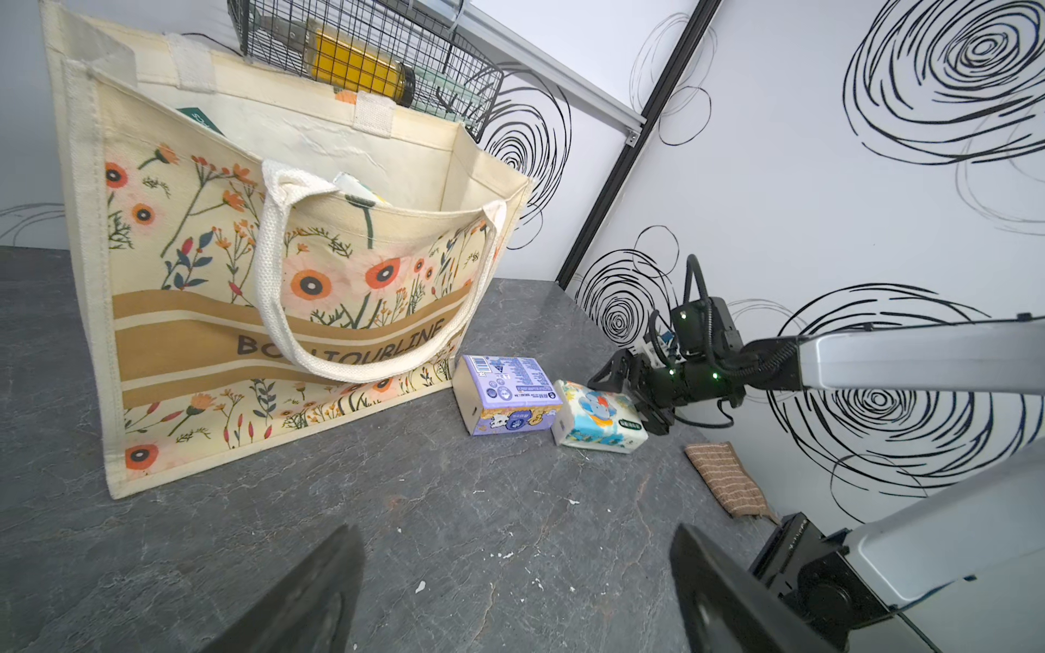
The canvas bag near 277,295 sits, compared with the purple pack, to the left in the photo.
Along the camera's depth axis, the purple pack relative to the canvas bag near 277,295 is farther.
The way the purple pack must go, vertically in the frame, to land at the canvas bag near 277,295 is up.
